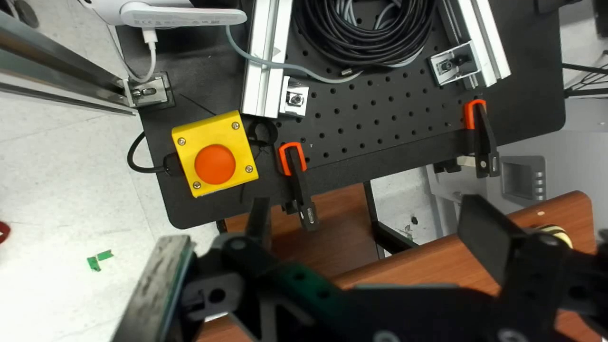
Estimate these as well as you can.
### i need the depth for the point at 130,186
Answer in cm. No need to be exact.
That's 108 cm.

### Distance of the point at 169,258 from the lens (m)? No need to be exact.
Looks like 0.10 m.

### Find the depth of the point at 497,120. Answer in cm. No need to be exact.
It's 52 cm away.

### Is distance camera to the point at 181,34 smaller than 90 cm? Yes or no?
yes

